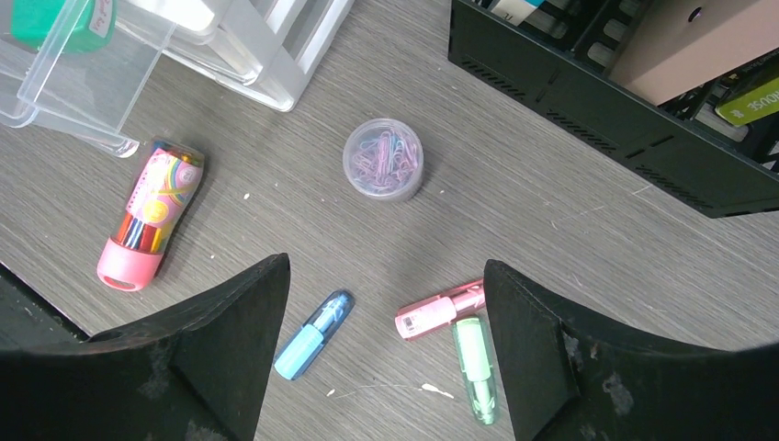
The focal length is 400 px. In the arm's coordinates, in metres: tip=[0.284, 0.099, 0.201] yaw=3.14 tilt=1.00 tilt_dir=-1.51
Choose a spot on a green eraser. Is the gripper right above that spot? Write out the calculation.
Green eraser: at (28, 18)
Going straight down, the gripper lands at: (409, 267)
Gap right in the image: about -0.187 m
Gap up in the image: about 0.126 m
Image right, in the arm's axes = (cos(yaw), sin(yaw)) = (cos(3.14), sin(3.14)) = (-1.000, 0.002)
Image up, in the arm's axes = (-sin(yaw), cos(yaw)) = (-0.002, -1.000)
Move = gap right * image right + gap up * image up = -0.187 * (-1.000, 0.002) + 0.126 * (-0.002, -1.000) = (0.187, -0.126) m
Goal = tip + move = (0.284, 0.099) + (0.187, -0.126) = (0.471, -0.027) m
Length of the move = sqrt(0.187^2 + (-0.126)^2) = 0.225 m
Lined up (within 0.02 m)? 0.225 >= 0.02, so no
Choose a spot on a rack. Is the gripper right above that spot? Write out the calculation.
Rack: at (706, 160)
Going straight down, the gripper lands at: (409, 267)
Gap right in the image: about 0.194 m
Gap up in the image: about 0.068 m
Image right, in the arm's axes = (cos(yaw), sin(yaw)) = (cos(3.14), sin(3.14)) = (-1.000, 0.002)
Image up, in the arm's axes = (-sin(yaw), cos(yaw)) = (-0.002, -1.000)
Move = gap right * image right + gap up * image up = 0.194 * (-1.000, 0.002) + 0.068 * (-0.002, -1.000) = (-0.194, -0.068) m
Goal = tip + move = (0.284, 0.099) + (-0.194, -0.068) = (0.090, 0.031) m
Length of the move = sqrt((-0.194)^2 + (-0.068)^2) = 0.206 m
Lined up (within 0.02 m)? 0.206 >= 0.02, so no
